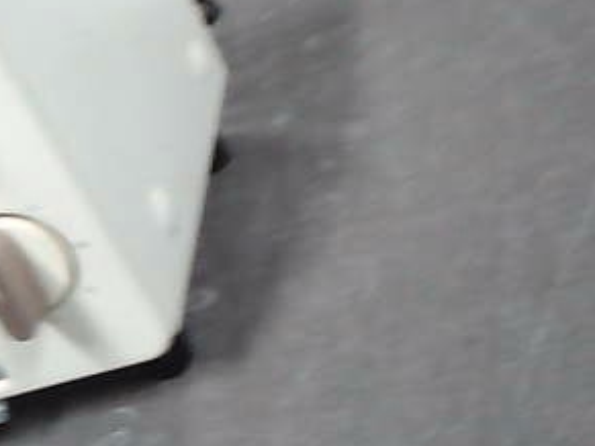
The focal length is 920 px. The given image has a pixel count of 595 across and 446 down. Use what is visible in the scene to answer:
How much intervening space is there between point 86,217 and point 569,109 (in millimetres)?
205

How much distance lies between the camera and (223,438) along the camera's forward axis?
0.30m

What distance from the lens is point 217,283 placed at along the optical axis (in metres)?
0.38

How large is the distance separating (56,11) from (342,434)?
159 millimetres

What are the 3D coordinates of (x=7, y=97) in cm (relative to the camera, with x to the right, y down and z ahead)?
(-8.0, -3.5, 24.9)

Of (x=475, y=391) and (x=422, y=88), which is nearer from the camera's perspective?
(x=475, y=391)

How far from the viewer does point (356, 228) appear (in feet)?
1.22

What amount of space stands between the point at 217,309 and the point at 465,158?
0.12 metres

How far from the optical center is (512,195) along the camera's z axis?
35.1cm

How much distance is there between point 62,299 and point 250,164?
0.18 metres

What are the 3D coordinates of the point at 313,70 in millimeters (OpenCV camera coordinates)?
(8, -82, 505)

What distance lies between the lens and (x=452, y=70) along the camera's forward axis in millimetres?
445

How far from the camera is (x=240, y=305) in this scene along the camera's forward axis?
1.168 feet

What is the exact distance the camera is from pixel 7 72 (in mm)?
246

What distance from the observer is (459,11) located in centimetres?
49.4

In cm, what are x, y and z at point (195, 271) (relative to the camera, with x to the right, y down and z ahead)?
(-4.3, 2.0, 38.8)

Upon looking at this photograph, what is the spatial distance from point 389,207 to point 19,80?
0.17 metres

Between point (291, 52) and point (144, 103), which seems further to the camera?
point (291, 52)

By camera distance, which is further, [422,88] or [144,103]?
[422,88]

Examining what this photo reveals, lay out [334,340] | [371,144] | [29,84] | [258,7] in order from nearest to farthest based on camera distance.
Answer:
[29,84]
[334,340]
[371,144]
[258,7]

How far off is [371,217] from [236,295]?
0.06 meters

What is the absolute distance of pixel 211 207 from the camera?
42.7cm

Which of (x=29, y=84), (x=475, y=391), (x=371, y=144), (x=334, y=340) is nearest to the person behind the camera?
(x=29, y=84)
